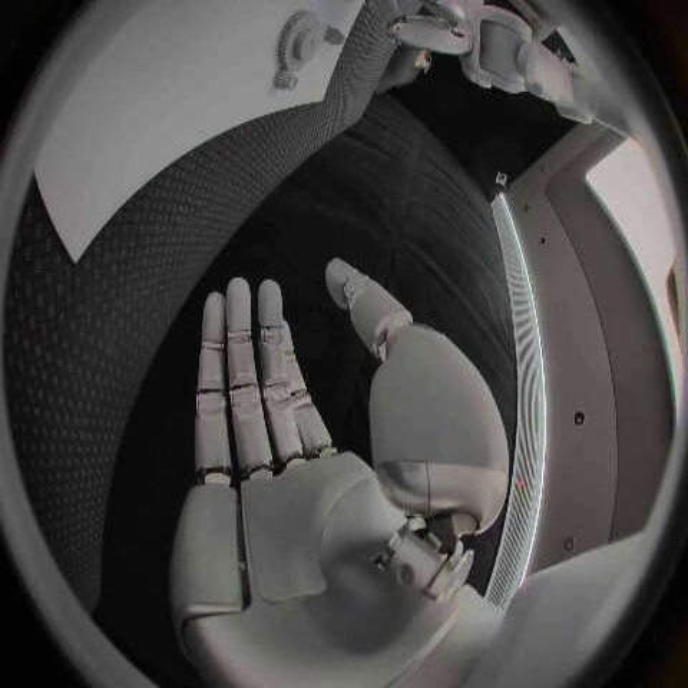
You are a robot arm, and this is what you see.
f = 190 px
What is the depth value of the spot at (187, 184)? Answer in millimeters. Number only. 112
